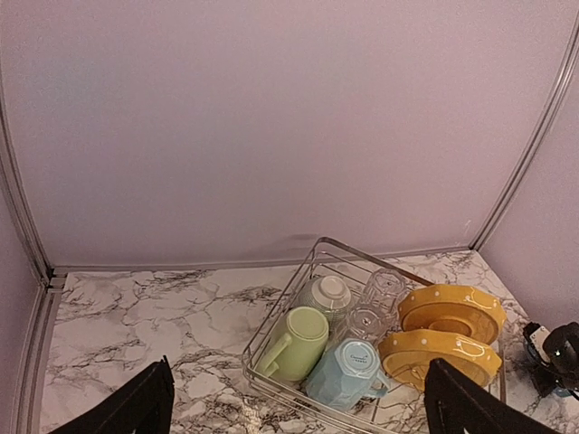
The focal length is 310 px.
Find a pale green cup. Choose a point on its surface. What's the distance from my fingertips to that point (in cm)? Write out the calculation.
Where the fingertips would meet: at (298, 381), depth ≈ 9.3 cm
Pale green cup: at (296, 345), depth ≈ 37.2 cm
Forward = object depth - fingertip depth = 37.2 - 9.3 = 27.9 cm
Right of the fingertips ≈ 0.0 cm
Down from the fingertips ≈ 10.5 cm
Total distance = √(forward² + right² + down²) = √(27.9² + 0.0² + 10.5²) = 29.8 cm
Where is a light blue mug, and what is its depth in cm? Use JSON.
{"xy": [342, 377], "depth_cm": 33.3}
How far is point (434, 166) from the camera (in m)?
0.63
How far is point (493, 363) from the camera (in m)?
0.32
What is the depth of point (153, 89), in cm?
38.1
